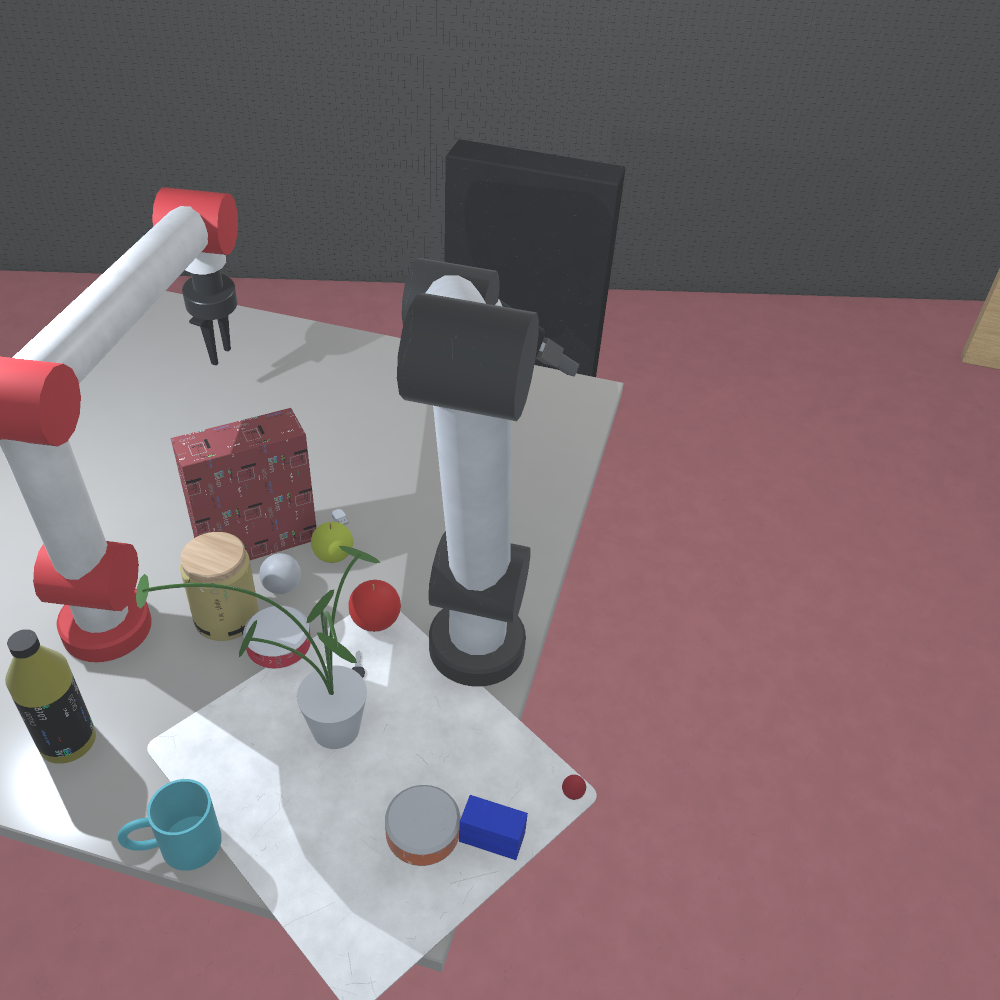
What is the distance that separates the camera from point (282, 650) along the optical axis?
4.151 feet

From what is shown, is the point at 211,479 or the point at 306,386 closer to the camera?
the point at 211,479

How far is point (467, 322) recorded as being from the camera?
846 mm

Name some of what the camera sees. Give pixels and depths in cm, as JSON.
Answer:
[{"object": "ball", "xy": [574, 787], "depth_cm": 115.2}, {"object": "can", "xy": [422, 825], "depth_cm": 109.9}]

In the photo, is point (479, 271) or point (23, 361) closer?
point (23, 361)

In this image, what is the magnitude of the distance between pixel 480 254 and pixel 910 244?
187.6 cm

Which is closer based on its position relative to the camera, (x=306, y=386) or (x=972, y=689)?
(x=306, y=386)

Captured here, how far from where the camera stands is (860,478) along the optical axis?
2.838m

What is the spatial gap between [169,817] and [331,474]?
2.032 ft

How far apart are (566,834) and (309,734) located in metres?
0.945

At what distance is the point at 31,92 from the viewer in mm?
3008

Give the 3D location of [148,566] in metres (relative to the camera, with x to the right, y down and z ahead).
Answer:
(-0.503, 0.095, 1.408)

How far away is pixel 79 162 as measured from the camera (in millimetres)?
3163

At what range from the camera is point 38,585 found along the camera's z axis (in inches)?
47.56

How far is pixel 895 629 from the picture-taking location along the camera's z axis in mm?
2431

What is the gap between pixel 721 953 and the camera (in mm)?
1836

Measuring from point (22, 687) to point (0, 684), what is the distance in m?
0.208

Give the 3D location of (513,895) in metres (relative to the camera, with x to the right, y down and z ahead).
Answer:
(0.026, 0.763, 1.898)
